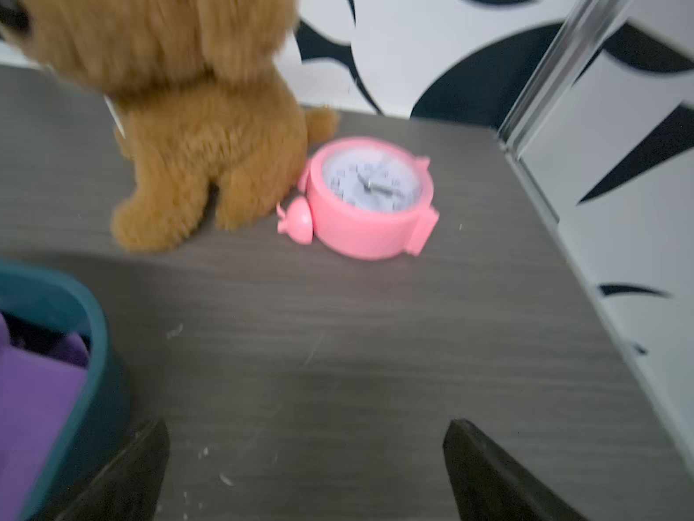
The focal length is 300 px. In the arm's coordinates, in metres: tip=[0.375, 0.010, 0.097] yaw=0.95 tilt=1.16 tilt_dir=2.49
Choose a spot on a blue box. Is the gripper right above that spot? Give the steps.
Blue box: at (54, 290)
Spot straight below the gripper: (301, 472)
Error right in the picture: about -0.122 m
Error up in the picture: about 0.058 m
Picture right, in the arm's axes = (cos(yaw), sin(yaw)) = (cos(0.95), sin(0.95)) = (0.582, 0.813)
Picture up, in the arm's axes = (-sin(yaw), cos(yaw)) = (-0.813, 0.582)
Move = error right * picture right + error up * picture up = -0.122 * (0.582, 0.813) + 0.058 * (-0.813, 0.582) = (-0.118, -0.065) m
Goal = tip + move = (0.375, 0.010) + (-0.118, -0.065) = (0.257, -0.055) m
Distance to move = sqrt((-0.118)^2 + (-0.065)^2) = 0.135 m
Lined up (within 0.02 m)? 0.135 >= 0.02, so no
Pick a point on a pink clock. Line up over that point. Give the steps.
Pink clock: at (371, 194)
Spot straight below the gripper: (301, 472)
Error right in the picture: about 0.048 m
Error up in the picture: about 0.175 m
Picture right, in the arm's axes = (cos(yaw), sin(yaw)) = (cos(0.95), sin(0.95)) = (0.582, 0.813)
Picture up, in the arm's axes = (-sin(yaw), cos(yaw)) = (-0.813, 0.582)
Move = error right * picture right + error up * picture up = 0.048 * (0.582, 0.813) + 0.175 * (-0.813, 0.582) = (-0.114, 0.141) m
Goal = tip + move = (0.375, 0.010) + (-0.114, 0.141) = (0.261, 0.151) m
Distance to move = sqrt((-0.114)^2 + 0.141^2) = 0.181 m
Lined up to begin with (within 0.02 m)? 0.181 >= 0.02, so no
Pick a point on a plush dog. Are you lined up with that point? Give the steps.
Plush dog: at (197, 136)
Spot straight below the gripper: (301, 472)
Error right in the picture: about -0.079 m
Error up in the picture: about 0.164 m
Picture right, in the arm's axes = (cos(yaw), sin(yaw)) = (cos(0.95), sin(0.95)) = (0.582, 0.813)
Picture up, in the arm's axes = (-sin(yaw), cos(yaw)) = (-0.813, 0.582)
Move = error right * picture right + error up * picture up = -0.079 * (0.582, 0.813) + 0.164 * (-0.813, 0.582) = (-0.179, 0.031) m
Goal = tip + move = (0.375, 0.010) + (-0.179, 0.031) = (0.196, 0.041) m
Distance to move = sqrt((-0.179)^2 + 0.031^2) = 0.182 m
Lined up (within 0.02 m)? 0.182 >= 0.02, so no
